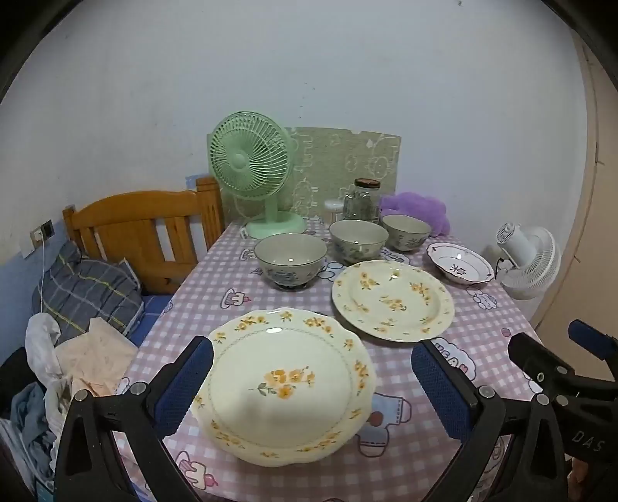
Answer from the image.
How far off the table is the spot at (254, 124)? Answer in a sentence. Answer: Measured up from the table, the spot at (254, 124) is at 0.285 m.
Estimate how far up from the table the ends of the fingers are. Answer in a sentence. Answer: The fingertips are 0.160 m off the table.
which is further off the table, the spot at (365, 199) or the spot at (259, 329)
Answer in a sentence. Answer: Of the spot at (365, 199) and the spot at (259, 329), the spot at (365, 199) is higher.
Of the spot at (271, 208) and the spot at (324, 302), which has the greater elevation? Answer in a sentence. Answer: The one that's higher is the spot at (271, 208).
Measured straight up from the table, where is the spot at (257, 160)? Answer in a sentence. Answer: Relative to the table, the height of the spot at (257, 160) is 0.206 m.
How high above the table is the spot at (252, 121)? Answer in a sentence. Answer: Relative to the table, the height of the spot at (252, 121) is 0.292 m.
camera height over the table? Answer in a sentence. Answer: The lens's height over the table is 0.260 m.
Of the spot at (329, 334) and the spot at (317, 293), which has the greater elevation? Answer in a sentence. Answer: Of the spot at (329, 334) and the spot at (317, 293), the spot at (329, 334) is higher.
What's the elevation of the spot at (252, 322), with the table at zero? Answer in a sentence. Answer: Relative to the table, the height of the spot at (252, 322) is 0.027 m.
